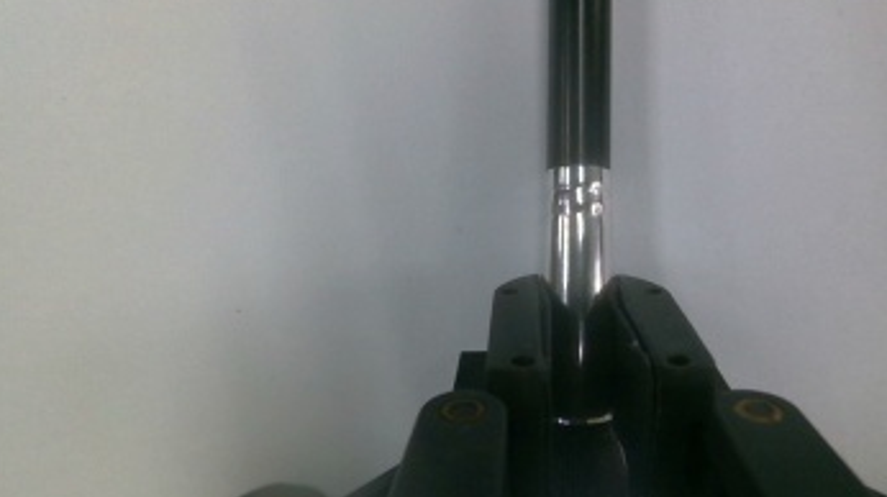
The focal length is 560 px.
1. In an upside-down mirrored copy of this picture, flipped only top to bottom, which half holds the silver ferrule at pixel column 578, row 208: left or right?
right
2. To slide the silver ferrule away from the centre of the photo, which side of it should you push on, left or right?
left
